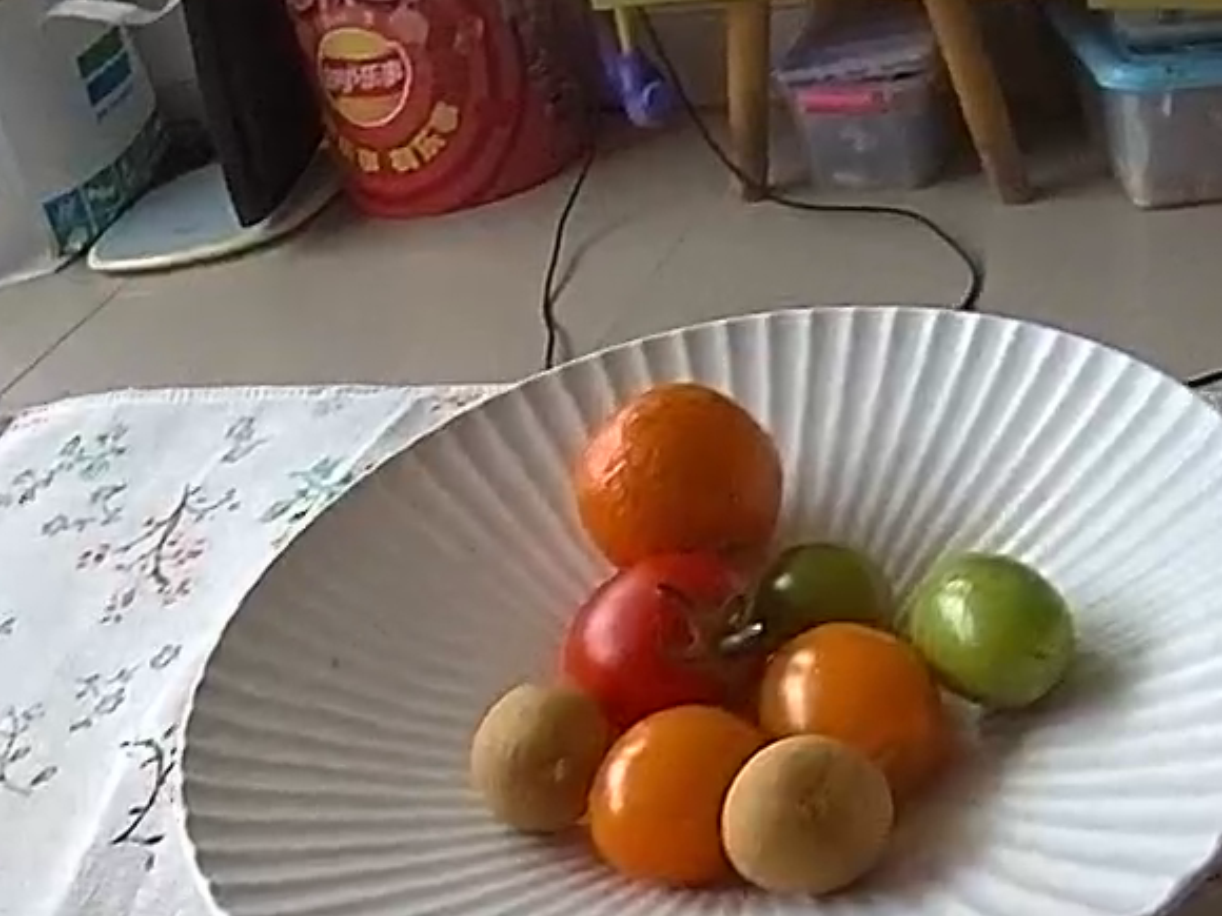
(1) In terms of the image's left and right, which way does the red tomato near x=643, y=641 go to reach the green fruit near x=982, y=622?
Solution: Right.
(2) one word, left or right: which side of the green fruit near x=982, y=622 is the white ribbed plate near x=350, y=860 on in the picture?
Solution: Left.
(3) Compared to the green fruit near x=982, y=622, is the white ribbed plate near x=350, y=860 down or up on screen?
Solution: Down.
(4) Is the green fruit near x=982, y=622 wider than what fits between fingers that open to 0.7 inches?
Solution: Yes.
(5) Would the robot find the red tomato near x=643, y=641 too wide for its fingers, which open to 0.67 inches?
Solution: Yes.
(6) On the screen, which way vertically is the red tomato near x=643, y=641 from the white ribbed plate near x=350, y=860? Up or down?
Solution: Up.
